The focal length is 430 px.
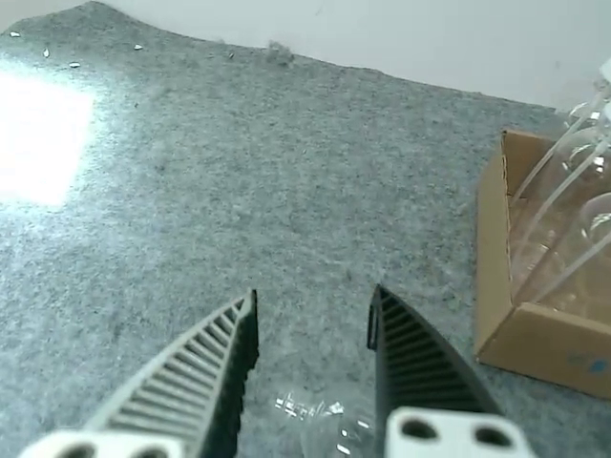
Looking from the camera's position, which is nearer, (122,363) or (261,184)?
(122,363)

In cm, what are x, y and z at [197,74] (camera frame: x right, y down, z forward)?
(-9.0, -13.2, 36.1)

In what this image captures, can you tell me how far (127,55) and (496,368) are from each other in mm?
370

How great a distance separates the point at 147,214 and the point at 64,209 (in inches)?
1.98

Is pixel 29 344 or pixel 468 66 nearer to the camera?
pixel 29 344

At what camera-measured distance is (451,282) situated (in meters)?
0.236

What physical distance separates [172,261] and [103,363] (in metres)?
0.062

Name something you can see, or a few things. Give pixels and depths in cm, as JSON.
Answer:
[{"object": "box", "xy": [500, 285], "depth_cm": 19.8}]

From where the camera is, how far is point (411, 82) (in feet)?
1.178

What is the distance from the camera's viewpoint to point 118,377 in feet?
0.655

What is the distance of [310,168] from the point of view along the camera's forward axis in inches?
11.43

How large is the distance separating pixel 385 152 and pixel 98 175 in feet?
0.633

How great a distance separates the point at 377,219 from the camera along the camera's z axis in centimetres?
26.3

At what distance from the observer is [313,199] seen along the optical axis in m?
0.272

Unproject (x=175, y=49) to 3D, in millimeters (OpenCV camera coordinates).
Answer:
(-116, -164, 388)

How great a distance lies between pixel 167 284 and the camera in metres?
0.231

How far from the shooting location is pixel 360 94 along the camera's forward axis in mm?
347

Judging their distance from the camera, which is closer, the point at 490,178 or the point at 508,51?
the point at 490,178
